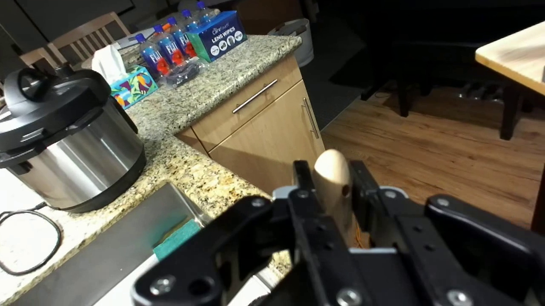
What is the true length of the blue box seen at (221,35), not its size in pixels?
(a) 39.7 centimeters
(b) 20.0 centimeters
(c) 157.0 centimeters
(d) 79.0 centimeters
b
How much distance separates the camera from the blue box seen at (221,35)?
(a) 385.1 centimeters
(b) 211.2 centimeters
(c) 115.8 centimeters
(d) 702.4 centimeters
c
